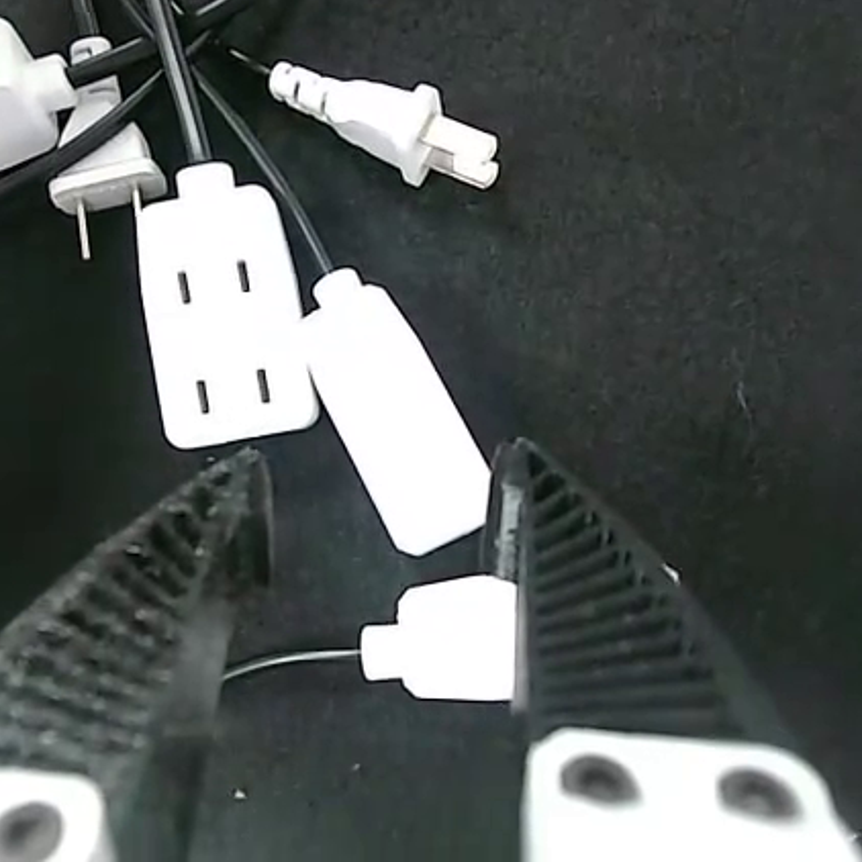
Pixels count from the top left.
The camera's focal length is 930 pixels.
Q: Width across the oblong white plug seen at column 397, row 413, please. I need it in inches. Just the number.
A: 0.8
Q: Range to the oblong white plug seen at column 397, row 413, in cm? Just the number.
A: 16.4
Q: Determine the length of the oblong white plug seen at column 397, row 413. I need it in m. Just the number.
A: 0.055
